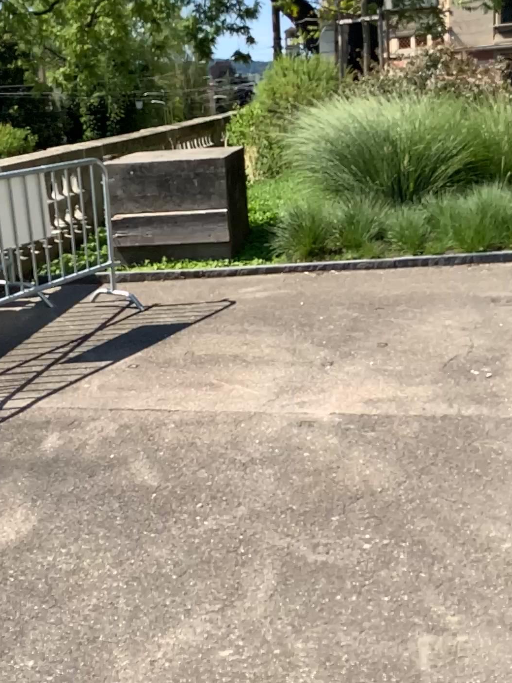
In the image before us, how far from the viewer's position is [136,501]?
2.94 m

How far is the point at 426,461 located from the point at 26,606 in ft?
5.09

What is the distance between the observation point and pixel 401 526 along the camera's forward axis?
2.60 meters

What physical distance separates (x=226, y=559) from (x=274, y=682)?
575mm

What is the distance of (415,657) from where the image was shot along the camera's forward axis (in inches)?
79.8

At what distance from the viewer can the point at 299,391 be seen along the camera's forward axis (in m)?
3.79

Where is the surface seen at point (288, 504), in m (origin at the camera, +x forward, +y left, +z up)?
(2.82, -0.12, -0.59)

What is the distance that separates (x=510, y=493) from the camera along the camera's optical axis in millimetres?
2730

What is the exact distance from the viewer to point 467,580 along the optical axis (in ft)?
7.54

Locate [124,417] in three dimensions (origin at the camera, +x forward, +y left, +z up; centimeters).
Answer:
(370, 63, -37)

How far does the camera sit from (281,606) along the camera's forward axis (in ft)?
7.46

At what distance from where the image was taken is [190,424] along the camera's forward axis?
357cm

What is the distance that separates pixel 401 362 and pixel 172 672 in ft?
7.51

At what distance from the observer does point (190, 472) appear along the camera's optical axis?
10.3ft

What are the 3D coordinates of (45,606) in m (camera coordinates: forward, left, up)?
(2.38, 0.64, -0.81)
